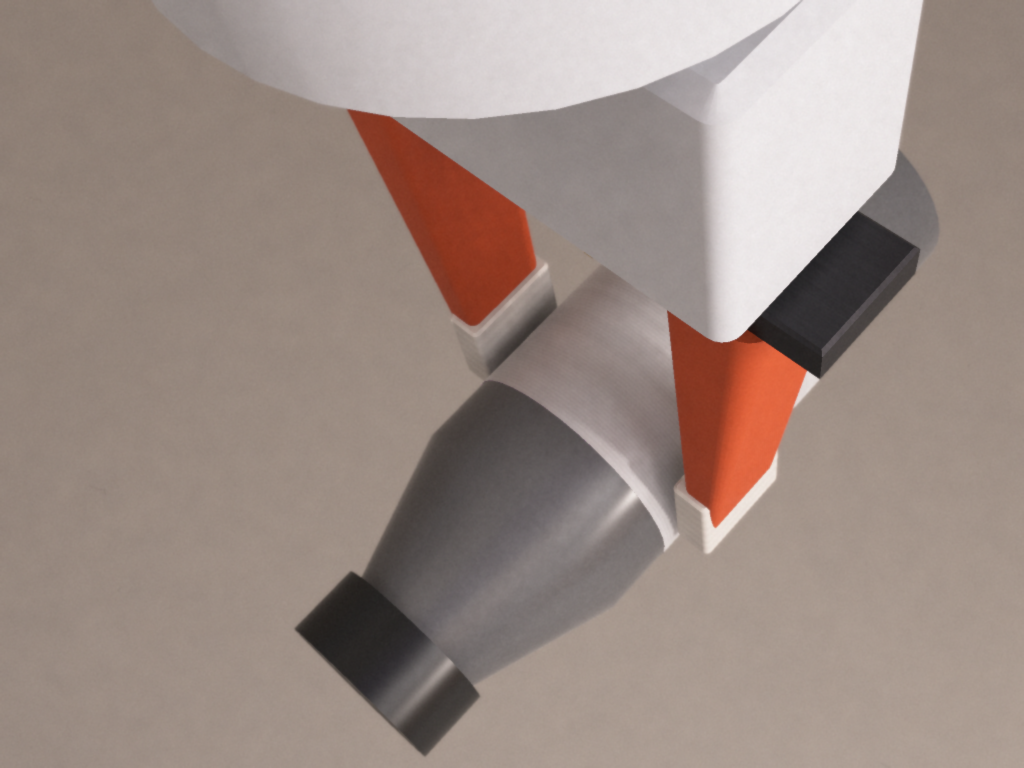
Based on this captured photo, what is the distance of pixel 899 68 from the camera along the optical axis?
131mm

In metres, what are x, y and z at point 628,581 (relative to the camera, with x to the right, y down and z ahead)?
(0.019, 0.033, 0.226)

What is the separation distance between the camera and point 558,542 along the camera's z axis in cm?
21.4

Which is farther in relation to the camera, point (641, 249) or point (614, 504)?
point (614, 504)

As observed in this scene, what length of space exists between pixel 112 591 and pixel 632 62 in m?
0.617

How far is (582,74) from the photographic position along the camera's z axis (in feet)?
0.341

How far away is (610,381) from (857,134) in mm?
92

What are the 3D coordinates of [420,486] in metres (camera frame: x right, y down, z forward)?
(-0.015, 0.017, 0.224)

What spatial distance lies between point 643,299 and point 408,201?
46 millimetres

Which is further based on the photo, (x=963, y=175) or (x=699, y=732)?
(x=963, y=175)

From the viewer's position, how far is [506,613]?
216 millimetres

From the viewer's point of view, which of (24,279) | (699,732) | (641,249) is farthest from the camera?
(24,279)

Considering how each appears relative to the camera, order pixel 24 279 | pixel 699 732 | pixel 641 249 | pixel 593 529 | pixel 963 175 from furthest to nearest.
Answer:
1. pixel 963 175
2. pixel 24 279
3. pixel 699 732
4. pixel 593 529
5. pixel 641 249

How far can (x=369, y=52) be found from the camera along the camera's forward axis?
0.102 meters

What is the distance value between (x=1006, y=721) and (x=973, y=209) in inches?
16.49

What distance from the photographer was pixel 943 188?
941mm

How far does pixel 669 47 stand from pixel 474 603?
0.127 m

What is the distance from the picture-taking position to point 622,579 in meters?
0.223

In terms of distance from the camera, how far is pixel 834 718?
61.4cm

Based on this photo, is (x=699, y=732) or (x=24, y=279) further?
(x=24, y=279)

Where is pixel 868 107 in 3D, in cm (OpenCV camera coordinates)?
(3.4, -2.6, 13.1)

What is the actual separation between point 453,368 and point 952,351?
0.966ft

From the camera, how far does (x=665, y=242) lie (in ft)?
0.434
